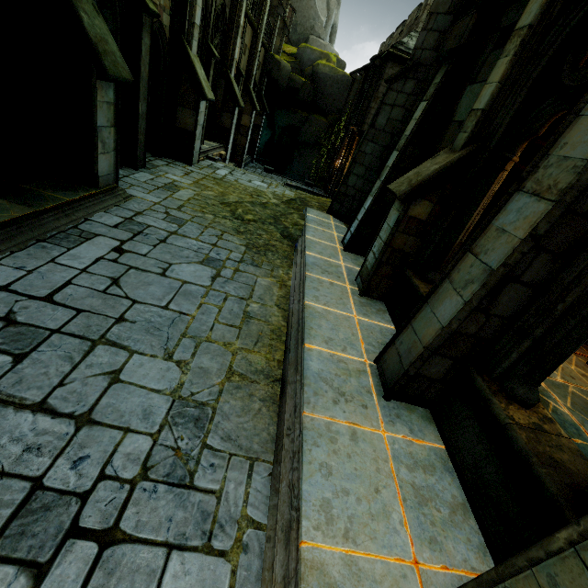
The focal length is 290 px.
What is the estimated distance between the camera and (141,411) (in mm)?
2904

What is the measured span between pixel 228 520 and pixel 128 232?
5234 millimetres

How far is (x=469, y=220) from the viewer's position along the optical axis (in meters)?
4.63

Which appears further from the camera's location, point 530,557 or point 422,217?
point 422,217

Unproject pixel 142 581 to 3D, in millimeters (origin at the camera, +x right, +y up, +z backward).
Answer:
(-1008, -1915, -1961)

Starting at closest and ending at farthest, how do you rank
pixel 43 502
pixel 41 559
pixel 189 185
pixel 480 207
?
pixel 41 559 < pixel 43 502 < pixel 480 207 < pixel 189 185

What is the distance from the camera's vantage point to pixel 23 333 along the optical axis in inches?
127

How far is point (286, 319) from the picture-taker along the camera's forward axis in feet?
16.3

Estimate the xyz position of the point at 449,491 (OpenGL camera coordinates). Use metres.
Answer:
(1.53, -1.95, -2.89)

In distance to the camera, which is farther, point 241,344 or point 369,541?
point 241,344

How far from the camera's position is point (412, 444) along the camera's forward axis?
3.23 metres

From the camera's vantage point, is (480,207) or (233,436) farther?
(480,207)

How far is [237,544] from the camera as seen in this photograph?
7.46 ft

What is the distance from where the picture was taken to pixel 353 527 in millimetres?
2354

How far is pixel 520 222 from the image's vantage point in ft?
9.09

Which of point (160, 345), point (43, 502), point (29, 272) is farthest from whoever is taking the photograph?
point (29, 272)

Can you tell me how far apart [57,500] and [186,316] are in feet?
7.95

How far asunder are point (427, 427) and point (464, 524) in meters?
0.98

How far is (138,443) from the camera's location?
2656mm

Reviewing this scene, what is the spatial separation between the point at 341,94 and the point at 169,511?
115 ft

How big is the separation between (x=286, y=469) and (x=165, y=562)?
1120 mm

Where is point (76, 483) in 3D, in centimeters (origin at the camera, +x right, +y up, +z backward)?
(-168, -147, -228)

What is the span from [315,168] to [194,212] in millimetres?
25773
